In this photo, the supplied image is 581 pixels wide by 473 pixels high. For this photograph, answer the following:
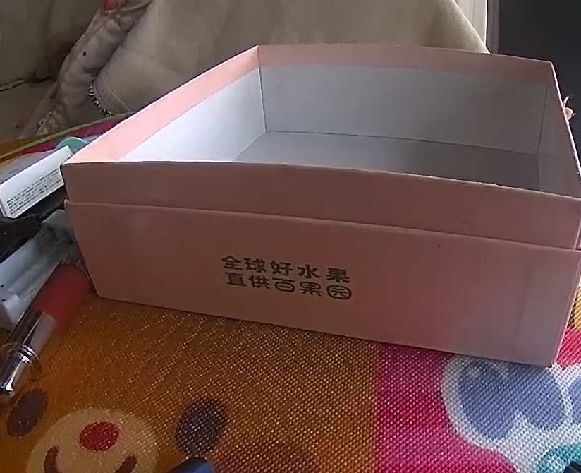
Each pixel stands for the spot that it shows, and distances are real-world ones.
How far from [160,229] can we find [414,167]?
6.74 inches

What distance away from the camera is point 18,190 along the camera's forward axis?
0.990 feet

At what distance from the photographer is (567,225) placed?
14.1 cm

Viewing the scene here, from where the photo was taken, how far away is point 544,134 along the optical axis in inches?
10.77

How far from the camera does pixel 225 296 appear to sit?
20.5 cm

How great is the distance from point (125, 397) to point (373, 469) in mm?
95

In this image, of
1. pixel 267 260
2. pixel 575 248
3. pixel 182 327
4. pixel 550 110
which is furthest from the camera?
pixel 550 110

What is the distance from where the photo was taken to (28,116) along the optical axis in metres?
0.819

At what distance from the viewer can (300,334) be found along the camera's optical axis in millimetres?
200

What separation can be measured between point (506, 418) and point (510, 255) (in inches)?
2.12

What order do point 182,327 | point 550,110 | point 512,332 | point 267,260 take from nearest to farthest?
1. point 512,332
2. point 267,260
3. point 182,327
4. point 550,110

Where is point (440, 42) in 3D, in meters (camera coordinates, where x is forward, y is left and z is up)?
(0.408, -0.116, 0.167)

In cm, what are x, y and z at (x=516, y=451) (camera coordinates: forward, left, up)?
(14.1, -6.9, -6.5)

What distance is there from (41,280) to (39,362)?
2.15 inches

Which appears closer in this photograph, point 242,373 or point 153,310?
point 242,373

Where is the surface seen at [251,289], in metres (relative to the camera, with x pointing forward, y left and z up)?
(0.197, 0.015, -0.019)

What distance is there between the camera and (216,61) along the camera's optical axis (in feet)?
1.538

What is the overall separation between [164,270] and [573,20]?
91.8 centimetres

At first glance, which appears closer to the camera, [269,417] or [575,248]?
[575,248]

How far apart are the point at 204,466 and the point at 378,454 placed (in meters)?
0.057

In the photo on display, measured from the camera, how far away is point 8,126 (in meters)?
0.807

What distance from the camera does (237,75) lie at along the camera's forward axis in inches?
13.00

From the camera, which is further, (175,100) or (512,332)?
(175,100)
